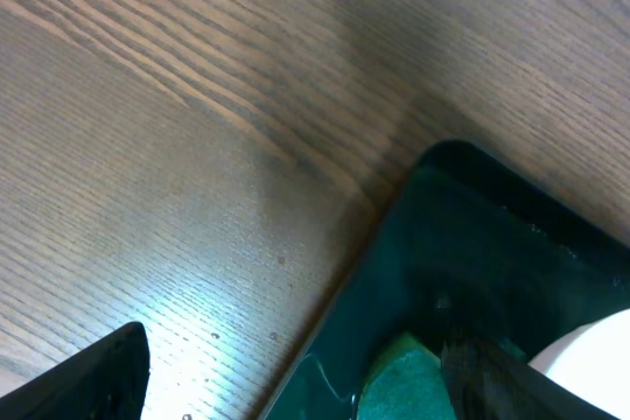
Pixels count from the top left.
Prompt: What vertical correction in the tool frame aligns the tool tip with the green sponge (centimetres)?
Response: Down: 11.8cm

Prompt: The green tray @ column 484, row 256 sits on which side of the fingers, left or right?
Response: Right

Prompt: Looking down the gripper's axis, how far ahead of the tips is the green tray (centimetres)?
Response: Approx. 14.2cm

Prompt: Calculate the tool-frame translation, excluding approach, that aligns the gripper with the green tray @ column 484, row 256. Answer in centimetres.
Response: Right: 12.6cm; down: 6.5cm

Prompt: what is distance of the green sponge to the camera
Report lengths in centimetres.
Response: Approx. 21.7cm

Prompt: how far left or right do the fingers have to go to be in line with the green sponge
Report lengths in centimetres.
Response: Right: 6.3cm

